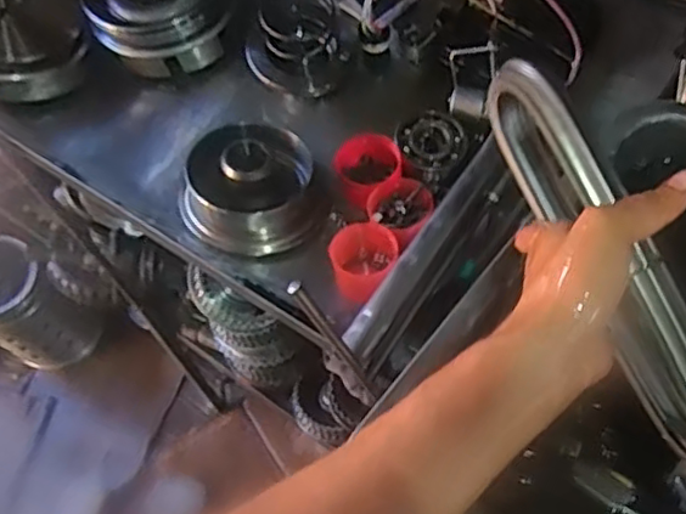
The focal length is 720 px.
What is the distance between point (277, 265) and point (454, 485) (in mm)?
510

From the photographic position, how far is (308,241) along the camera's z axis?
81.4 centimetres

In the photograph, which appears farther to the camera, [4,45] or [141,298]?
[141,298]

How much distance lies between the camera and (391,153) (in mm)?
802

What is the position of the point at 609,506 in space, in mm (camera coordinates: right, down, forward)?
(208, 194, 516)

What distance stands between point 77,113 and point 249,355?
0.408 metres

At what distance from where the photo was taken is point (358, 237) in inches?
29.63

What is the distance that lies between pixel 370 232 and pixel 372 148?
0.106m

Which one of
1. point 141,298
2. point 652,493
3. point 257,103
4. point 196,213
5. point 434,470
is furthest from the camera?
point 141,298

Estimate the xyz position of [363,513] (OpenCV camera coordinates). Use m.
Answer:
(0.009, 0.122, 0.334)

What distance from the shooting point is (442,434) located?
0.346 m

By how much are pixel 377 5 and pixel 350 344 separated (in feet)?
1.386

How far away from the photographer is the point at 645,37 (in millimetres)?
893

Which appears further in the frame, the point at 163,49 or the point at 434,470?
the point at 163,49

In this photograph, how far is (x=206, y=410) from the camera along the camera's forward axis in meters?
1.614

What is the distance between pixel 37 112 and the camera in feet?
3.198

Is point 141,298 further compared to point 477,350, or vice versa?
point 141,298

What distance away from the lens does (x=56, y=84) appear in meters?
0.984

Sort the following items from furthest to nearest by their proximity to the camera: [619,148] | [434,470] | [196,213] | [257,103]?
[257,103], [196,213], [619,148], [434,470]

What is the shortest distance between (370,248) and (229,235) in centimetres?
15.5

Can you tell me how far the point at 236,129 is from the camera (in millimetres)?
814

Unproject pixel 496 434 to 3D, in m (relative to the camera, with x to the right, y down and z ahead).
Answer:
(0.077, 0.089, 0.347)

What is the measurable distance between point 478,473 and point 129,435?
1.408 meters
